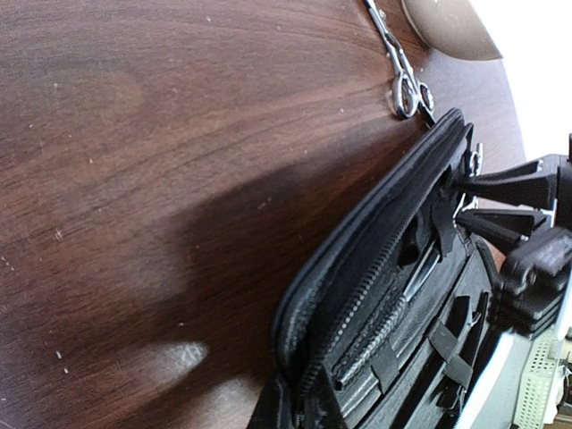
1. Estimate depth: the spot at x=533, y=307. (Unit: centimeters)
7.6cm.
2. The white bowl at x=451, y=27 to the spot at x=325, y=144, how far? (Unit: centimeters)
15.4cm.
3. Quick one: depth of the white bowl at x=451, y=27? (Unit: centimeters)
17.0cm.
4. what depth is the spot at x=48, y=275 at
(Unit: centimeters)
6.9cm.
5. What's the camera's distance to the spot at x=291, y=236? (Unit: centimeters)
12.3cm.
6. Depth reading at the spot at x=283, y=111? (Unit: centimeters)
12.3cm.
